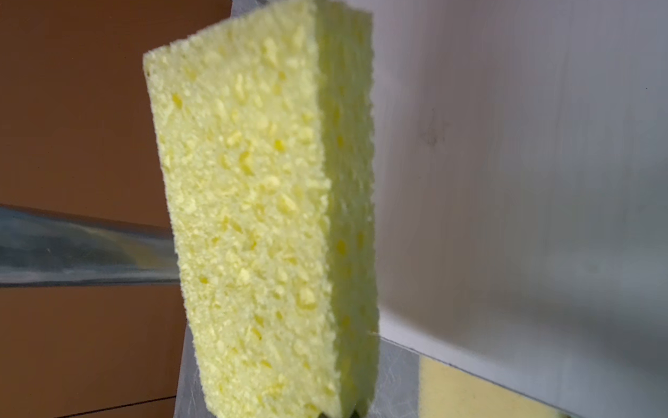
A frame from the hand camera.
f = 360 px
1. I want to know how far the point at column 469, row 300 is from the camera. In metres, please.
0.135 m or so.
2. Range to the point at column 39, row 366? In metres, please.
I'd estimate 0.446 m.
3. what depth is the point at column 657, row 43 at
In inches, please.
4.1 in from the camera.
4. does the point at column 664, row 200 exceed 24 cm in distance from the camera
No.
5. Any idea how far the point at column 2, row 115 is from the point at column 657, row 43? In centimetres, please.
56.4 cm
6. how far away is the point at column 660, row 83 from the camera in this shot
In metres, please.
0.103 m or so.
